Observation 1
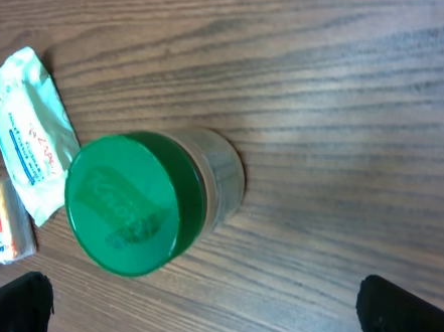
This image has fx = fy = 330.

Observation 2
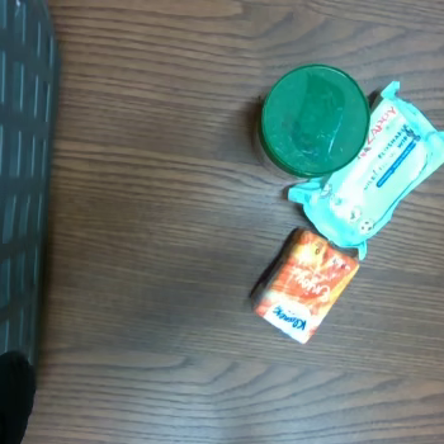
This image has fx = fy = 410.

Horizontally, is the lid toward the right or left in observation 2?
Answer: right
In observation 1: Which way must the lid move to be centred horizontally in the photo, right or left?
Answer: right
